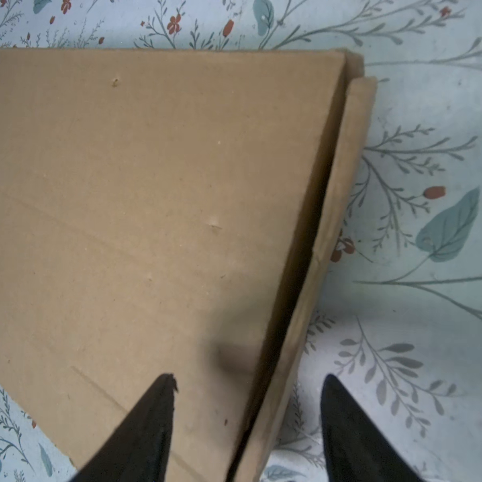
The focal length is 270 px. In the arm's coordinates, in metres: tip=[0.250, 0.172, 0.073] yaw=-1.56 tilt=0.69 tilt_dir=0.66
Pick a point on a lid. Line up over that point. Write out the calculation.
Lid: at (147, 209)
Going straight down, the gripper lands at: (252, 380)
Offset right in the image ~ -0.053 m
Offset up in the image ~ 0.064 m
Image right, in the arm's axes = (cos(yaw), sin(yaw)) = (cos(-1.56), sin(-1.56)) = (0.011, -1.000)
Image up, in the arm's axes = (-sin(yaw), cos(yaw)) = (1.000, 0.011)
Move = offset right * image right + offset up * image up = -0.053 * (0.011, -1.000) + 0.064 * (1.000, 0.011) = (0.063, 0.054) m
Goal = tip + move = (0.250, 0.172) + (0.063, 0.054) = (0.313, 0.226) m
Length of the move = sqrt(0.063**2 + 0.054**2) = 0.083 m
Lined up before moving (within 0.02 m)? 0.083 >= 0.02, so no
